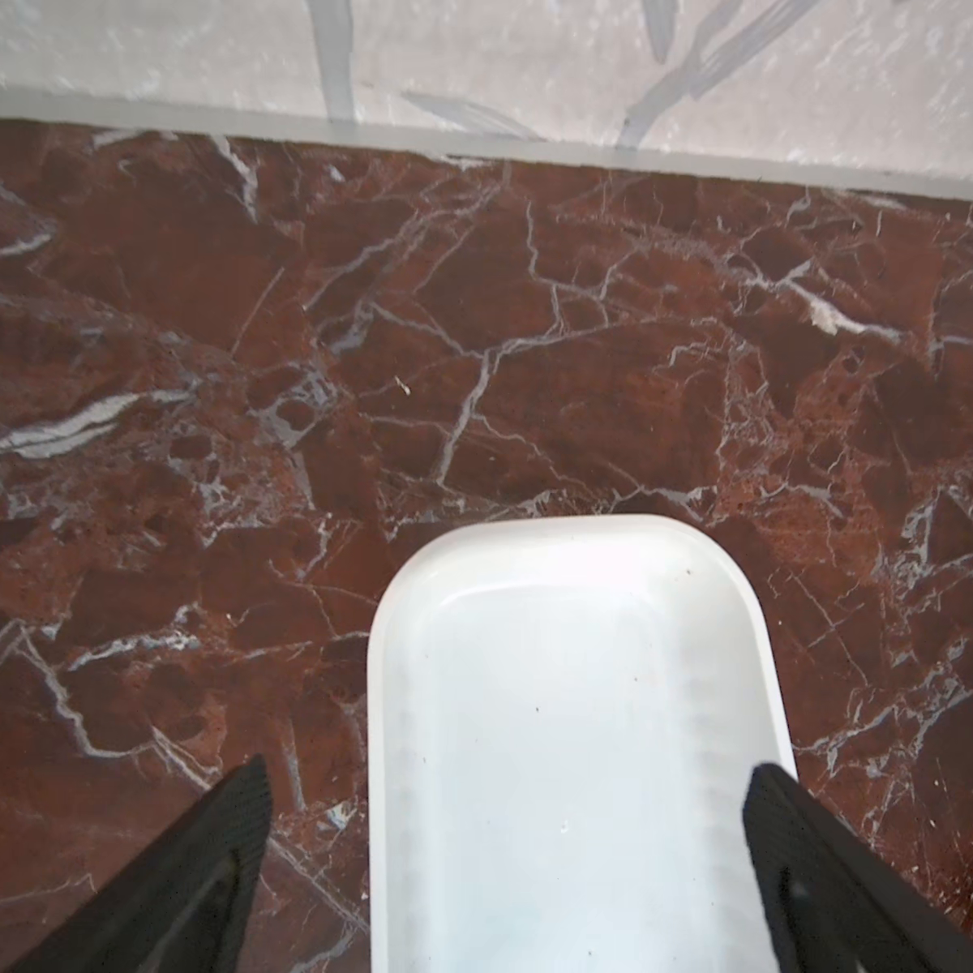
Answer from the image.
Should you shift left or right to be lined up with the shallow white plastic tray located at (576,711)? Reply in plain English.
Relative to my fingers, the shallow white plastic tray located at (576,711) is on my right.

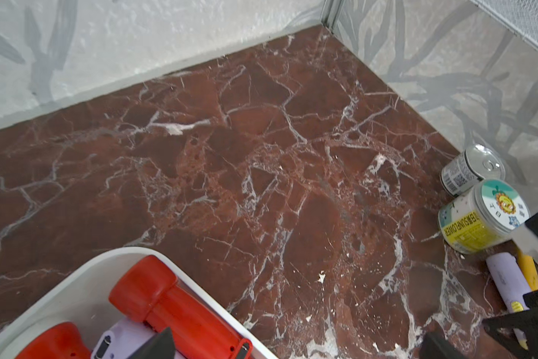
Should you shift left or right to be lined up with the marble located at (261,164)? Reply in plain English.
Relative to my fingers, the marble located at (261,164) is on my left.

